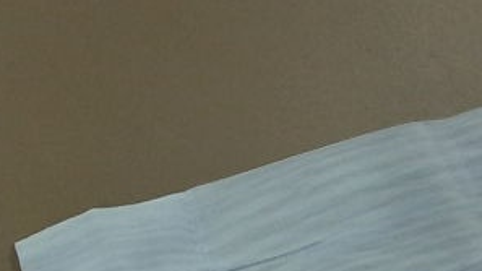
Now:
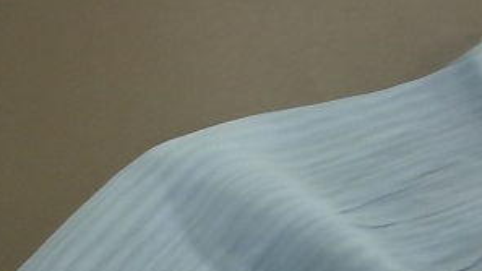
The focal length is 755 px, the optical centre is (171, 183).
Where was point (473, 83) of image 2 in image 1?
out of view
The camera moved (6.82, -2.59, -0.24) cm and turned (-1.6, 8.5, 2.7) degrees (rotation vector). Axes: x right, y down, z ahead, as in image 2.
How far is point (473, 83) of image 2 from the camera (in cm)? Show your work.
Same point in image 1: out of view, so can't triangulate
Depth by eye ≈ 30.7 cm
